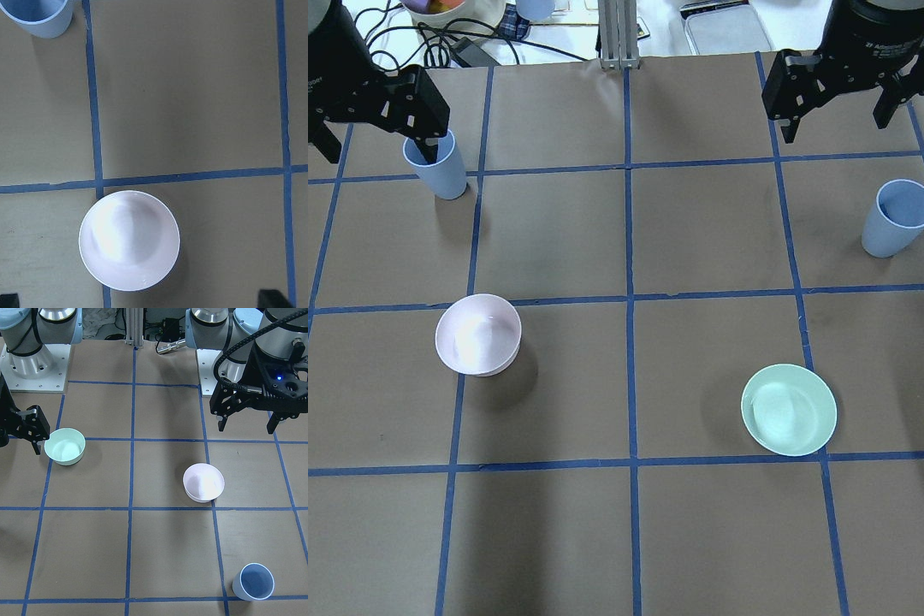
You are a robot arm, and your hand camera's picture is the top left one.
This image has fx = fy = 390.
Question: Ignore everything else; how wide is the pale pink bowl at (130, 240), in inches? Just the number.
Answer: 4.7

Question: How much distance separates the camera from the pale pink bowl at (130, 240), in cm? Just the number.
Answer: 49.5

